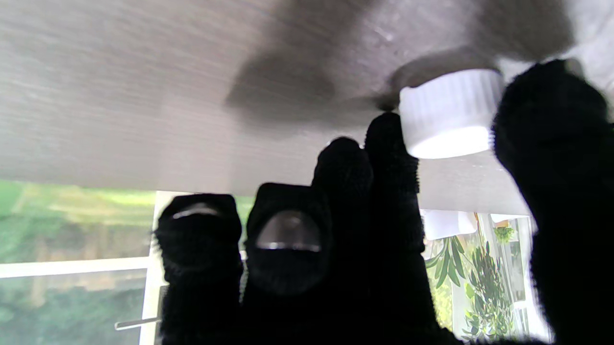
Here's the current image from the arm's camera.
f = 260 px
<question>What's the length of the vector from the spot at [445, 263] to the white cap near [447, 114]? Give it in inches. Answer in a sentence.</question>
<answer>The direct distance between the spot at [445, 263] and the white cap near [447, 114] works out to 26.5in.</answer>
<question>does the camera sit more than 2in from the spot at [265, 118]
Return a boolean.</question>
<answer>true</answer>
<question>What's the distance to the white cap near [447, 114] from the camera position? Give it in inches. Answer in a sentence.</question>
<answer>The estimated depth of the white cap near [447, 114] from the camera is 2.8in.</answer>
